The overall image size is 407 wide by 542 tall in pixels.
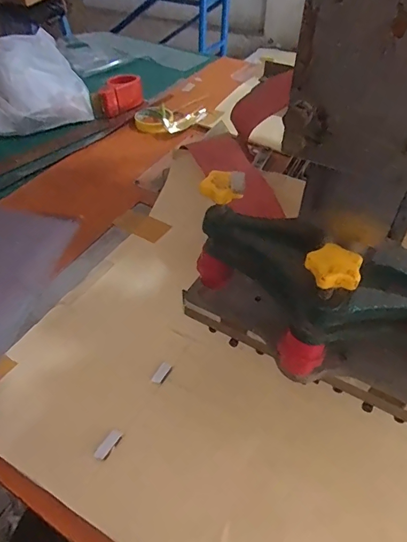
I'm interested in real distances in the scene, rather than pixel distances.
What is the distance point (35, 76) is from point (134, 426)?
0.811 m

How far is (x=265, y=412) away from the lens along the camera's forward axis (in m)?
0.461

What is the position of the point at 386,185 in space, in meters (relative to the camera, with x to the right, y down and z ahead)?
(0.111, -0.052, 0.249)

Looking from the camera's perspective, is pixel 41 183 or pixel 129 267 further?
pixel 41 183

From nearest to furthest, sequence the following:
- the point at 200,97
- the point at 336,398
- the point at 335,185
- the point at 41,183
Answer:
the point at 335,185
the point at 336,398
the point at 41,183
the point at 200,97

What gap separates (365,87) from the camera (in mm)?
211

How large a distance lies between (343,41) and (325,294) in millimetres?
169

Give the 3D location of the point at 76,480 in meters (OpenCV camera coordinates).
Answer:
(-0.129, 0.211, 0.414)

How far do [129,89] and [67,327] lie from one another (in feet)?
2.280

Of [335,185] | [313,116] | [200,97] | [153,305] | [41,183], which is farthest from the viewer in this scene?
[200,97]

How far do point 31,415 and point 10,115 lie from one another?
69.1cm

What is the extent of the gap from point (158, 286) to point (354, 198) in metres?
0.370

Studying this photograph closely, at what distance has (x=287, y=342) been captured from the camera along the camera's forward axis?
35.3 cm

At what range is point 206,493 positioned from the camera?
41.0 cm

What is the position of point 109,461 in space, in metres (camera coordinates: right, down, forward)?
(-0.098, 0.196, 0.423)

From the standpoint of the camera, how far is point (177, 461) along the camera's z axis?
42.9 cm

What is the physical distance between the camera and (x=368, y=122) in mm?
222

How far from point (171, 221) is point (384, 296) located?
43.0 centimetres

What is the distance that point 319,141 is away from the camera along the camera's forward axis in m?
0.243

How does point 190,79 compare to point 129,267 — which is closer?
point 129,267

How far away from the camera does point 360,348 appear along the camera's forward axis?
1.226ft

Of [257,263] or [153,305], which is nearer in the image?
[257,263]

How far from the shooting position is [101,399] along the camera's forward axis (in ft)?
1.532
